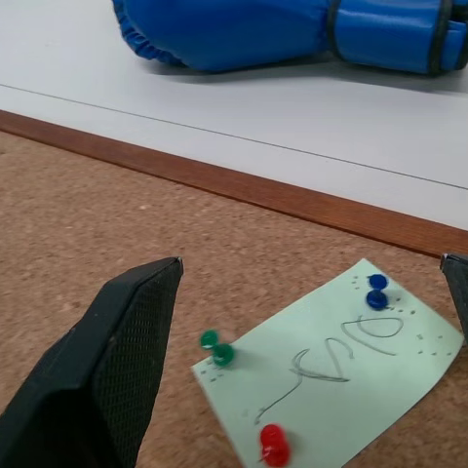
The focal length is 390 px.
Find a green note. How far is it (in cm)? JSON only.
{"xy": [356, 361], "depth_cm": 12.4}
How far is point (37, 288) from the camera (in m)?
0.155
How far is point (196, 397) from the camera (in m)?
0.120
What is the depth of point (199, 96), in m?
0.278
